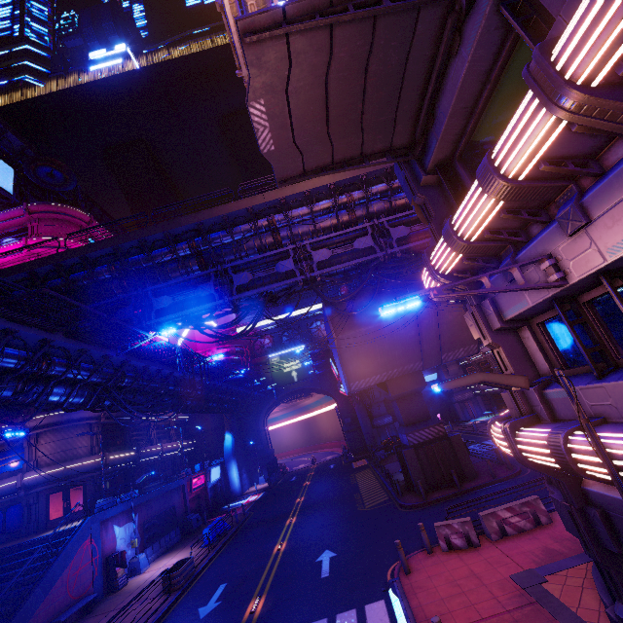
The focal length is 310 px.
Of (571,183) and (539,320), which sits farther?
(539,320)

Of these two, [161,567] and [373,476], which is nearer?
[161,567]

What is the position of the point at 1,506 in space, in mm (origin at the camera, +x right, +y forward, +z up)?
(-25831, 25953, -16261)

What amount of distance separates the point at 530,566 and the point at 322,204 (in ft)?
60.2

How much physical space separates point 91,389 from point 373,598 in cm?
1625

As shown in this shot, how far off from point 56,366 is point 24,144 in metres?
40.8

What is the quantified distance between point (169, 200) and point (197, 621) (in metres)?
71.6

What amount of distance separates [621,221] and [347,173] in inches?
620

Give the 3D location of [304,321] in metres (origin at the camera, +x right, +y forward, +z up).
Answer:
(-1.36, 58.00, -1.90)

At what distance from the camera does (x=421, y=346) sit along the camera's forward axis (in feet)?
72.4

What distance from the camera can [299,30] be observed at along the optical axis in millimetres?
5668

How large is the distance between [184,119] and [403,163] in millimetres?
68552

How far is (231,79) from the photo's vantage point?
5997cm

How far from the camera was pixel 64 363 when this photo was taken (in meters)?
14.2

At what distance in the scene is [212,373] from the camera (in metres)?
27.2

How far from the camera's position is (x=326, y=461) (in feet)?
164

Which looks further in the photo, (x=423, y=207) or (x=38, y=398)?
(x=38, y=398)

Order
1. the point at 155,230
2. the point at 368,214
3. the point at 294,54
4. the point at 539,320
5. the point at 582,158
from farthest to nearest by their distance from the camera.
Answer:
the point at 368,214
the point at 155,230
the point at 539,320
the point at 294,54
the point at 582,158

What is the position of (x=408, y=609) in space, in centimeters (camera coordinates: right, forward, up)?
(303, 975, -934)

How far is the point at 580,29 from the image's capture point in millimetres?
3305

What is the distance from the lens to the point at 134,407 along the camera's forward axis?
1933 centimetres

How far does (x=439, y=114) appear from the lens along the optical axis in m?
7.59

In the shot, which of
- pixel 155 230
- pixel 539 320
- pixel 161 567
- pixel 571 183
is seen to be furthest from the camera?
pixel 161 567
